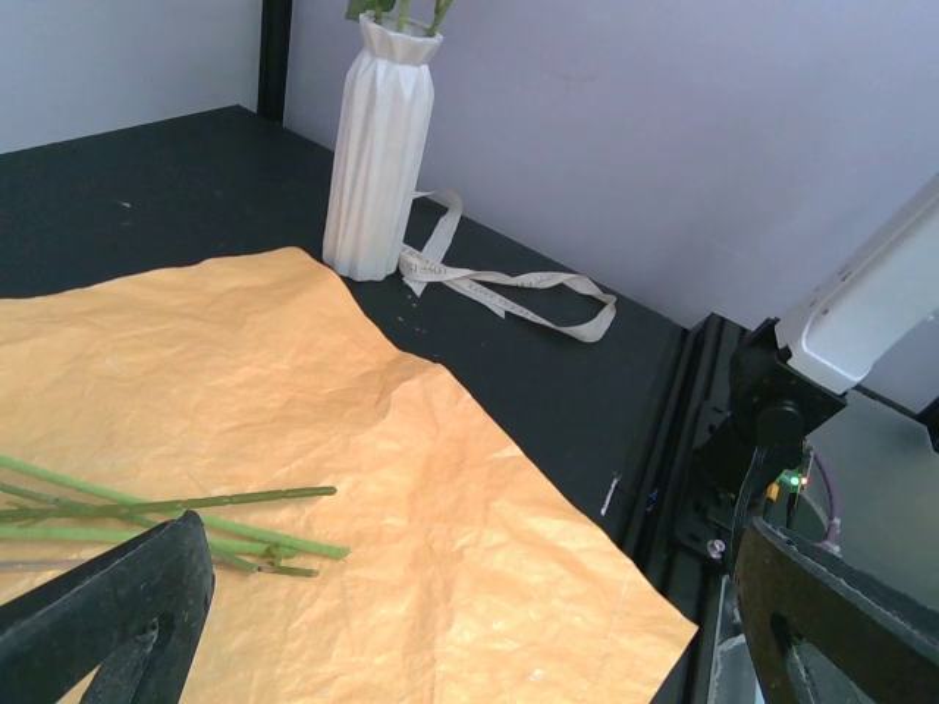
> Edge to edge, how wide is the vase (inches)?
3.0
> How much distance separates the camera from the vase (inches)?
18.8
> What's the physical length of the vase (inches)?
9.3
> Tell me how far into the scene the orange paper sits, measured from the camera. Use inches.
17.8
